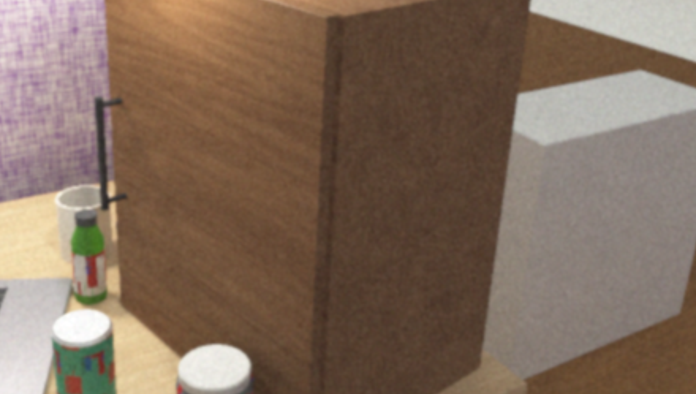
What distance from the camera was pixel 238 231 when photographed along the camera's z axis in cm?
90.1

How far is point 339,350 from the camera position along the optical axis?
881 millimetres

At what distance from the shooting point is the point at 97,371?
3.016 ft

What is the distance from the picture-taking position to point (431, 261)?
942 millimetres

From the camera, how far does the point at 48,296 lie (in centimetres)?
116.2

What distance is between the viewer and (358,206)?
0.819m

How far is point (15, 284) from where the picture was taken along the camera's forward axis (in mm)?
1185

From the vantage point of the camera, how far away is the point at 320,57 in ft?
2.394

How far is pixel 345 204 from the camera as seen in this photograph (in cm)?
80.5
